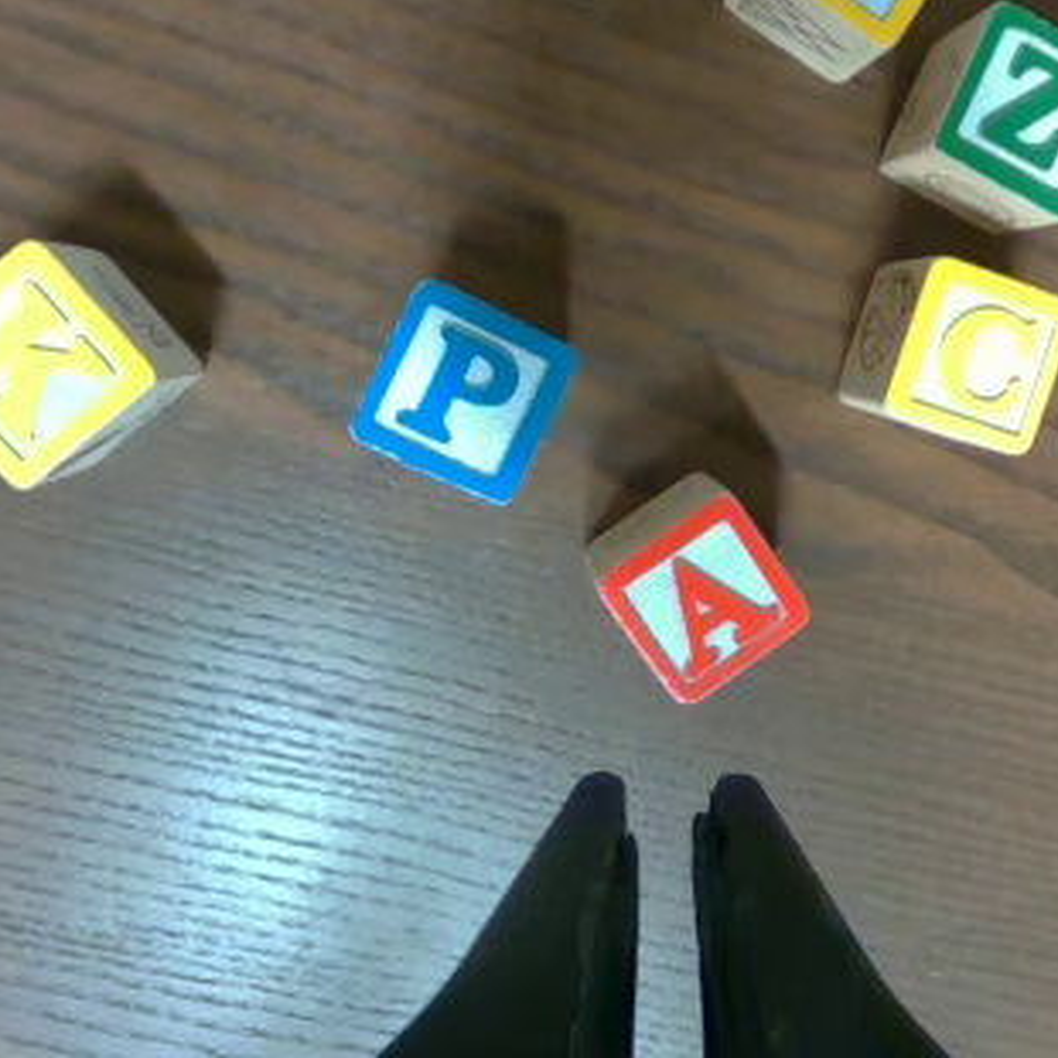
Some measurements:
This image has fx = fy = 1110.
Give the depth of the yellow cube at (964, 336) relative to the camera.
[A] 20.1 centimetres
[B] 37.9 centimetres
[A] 20.1 centimetres
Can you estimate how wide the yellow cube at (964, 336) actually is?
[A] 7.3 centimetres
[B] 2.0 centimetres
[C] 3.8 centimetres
[C] 3.8 centimetres
